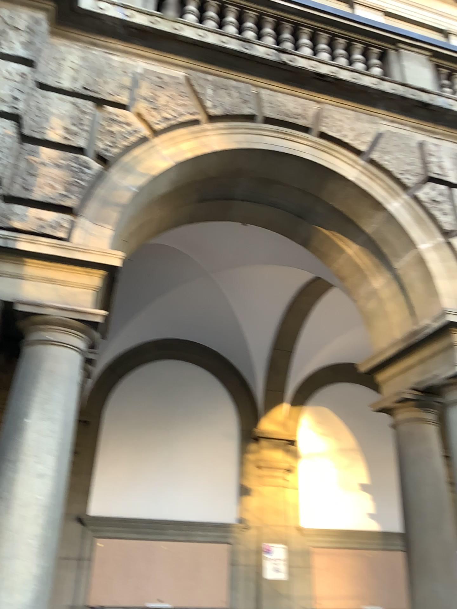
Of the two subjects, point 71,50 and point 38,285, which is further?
point 71,50

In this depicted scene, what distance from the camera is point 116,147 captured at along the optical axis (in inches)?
145

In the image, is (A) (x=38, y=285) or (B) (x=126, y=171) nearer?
(A) (x=38, y=285)

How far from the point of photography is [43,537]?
2.52 meters

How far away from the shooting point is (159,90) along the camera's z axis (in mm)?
4055

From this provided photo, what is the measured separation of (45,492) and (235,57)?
371 cm

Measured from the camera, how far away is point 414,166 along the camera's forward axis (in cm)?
436

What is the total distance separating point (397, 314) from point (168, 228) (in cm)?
223

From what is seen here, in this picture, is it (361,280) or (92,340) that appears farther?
(361,280)

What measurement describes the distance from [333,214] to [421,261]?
37.0 inches

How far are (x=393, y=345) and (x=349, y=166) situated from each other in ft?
5.20

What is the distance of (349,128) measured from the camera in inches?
173

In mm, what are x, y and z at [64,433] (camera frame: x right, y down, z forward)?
(-905, 747, 2797)

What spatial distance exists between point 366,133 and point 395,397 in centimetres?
230

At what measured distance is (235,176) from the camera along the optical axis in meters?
4.39

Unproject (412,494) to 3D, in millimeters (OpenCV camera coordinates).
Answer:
(1475, 1575, 4043)

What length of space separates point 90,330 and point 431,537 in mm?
2874

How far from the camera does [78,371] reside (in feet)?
9.96

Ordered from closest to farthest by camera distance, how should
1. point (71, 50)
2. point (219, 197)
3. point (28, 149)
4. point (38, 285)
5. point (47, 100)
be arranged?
point (38, 285) < point (28, 149) < point (47, 100) < point (71, 50) < point (219, 197)

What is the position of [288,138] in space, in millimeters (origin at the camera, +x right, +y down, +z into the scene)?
(507, -1344, 4234)

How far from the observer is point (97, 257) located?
3160 millimetres

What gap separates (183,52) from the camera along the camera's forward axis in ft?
13.9

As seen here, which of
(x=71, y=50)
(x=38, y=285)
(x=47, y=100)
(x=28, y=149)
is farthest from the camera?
(x=71, y=50)
